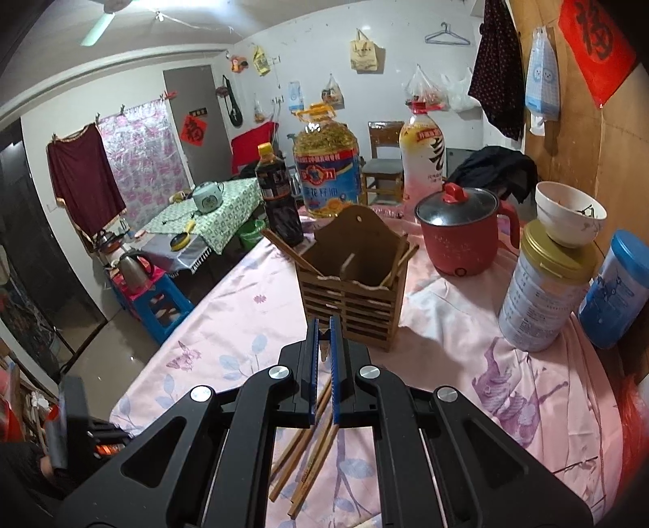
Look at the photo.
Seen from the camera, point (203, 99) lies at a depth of 232cm.
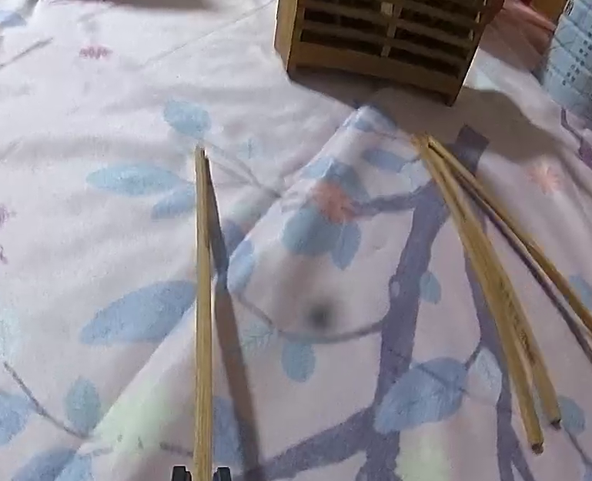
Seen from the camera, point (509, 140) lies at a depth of 36cm.
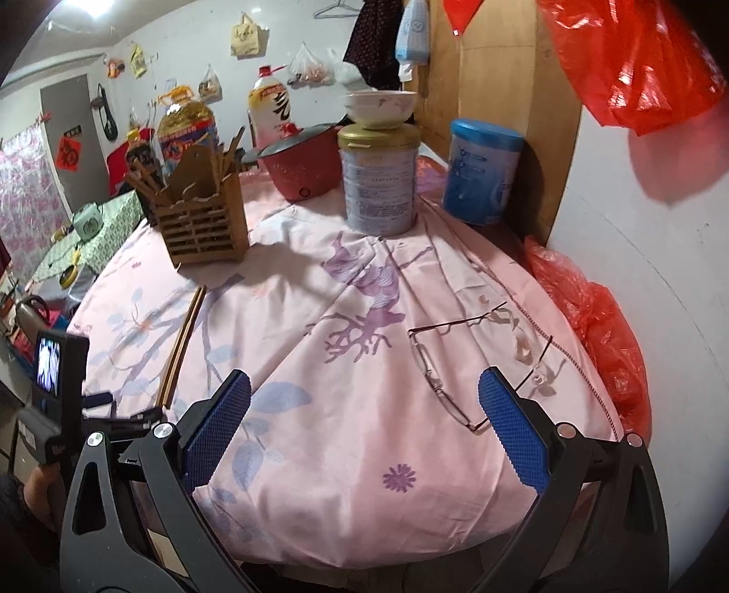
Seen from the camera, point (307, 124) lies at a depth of 228cm.
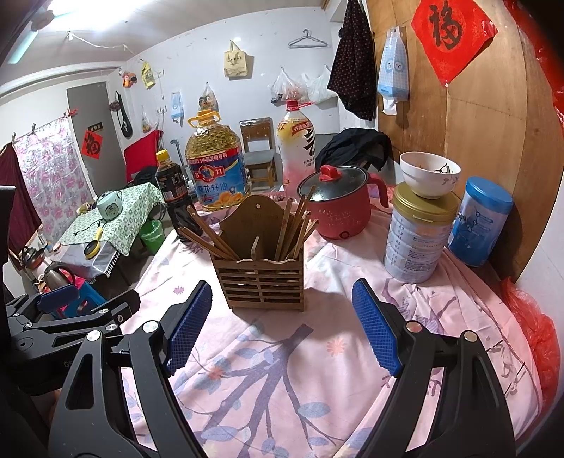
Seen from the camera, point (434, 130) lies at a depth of 57cm.
